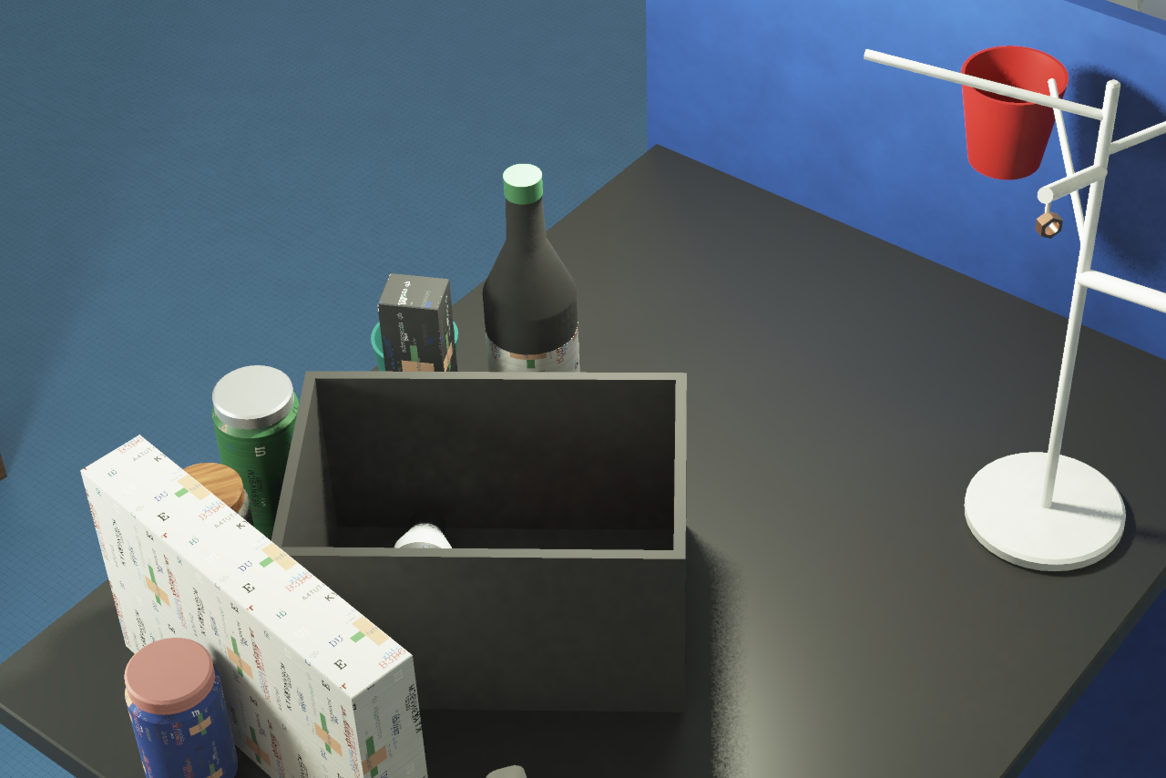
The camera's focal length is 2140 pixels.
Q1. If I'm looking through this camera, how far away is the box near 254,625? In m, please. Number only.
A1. 1.47

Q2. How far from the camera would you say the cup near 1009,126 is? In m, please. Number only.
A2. 1.72

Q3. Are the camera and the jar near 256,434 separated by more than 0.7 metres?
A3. yes

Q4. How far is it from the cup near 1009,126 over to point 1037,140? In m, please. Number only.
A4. 0.03

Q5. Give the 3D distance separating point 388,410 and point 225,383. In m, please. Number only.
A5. 0.14

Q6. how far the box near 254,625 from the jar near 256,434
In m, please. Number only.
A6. 0.27

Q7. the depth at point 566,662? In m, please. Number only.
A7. 1.61

